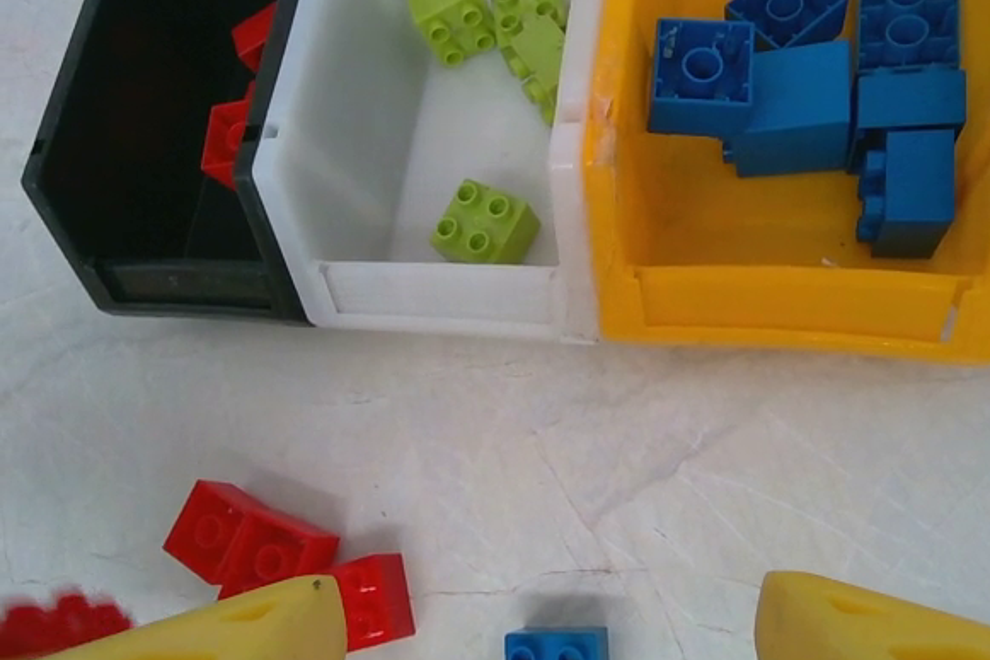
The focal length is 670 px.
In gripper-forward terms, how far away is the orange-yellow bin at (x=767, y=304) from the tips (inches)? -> 5
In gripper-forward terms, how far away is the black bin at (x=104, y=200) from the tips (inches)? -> 9
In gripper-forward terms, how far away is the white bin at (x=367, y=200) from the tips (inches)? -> 8
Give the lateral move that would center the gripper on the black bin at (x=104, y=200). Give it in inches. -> left: 8
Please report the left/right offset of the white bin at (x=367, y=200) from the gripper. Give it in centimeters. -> left: 7
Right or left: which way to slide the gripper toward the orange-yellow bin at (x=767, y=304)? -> right
